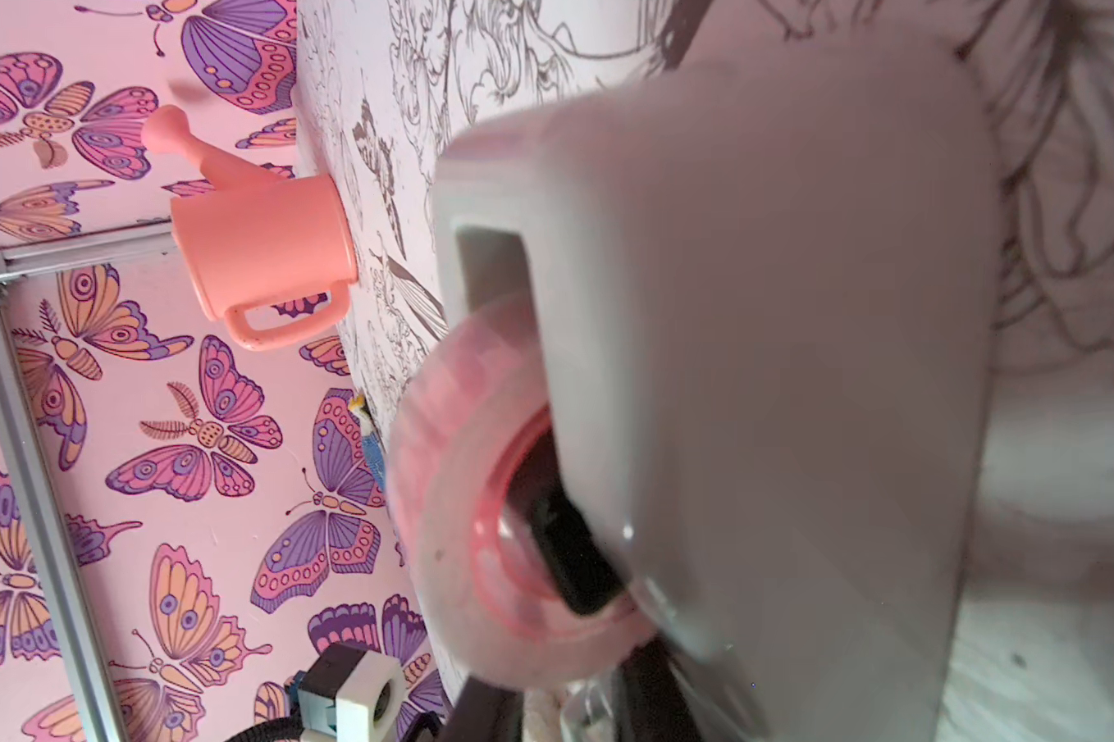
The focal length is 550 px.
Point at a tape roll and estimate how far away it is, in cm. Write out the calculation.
Pixel: (495, 640)
Edges: (435, 348), (562, 684)
Size in pixels = √((562 - 435)² + (684 - 348)²) = 359 px
Physical size ≈ 4.4 cm
Depth = focal length × physical size / size in pixels = 550 × 4.4 / 359 = 6.7 cm
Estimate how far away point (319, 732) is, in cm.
30.3
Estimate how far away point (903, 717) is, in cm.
7.9
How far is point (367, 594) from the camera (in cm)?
84.6
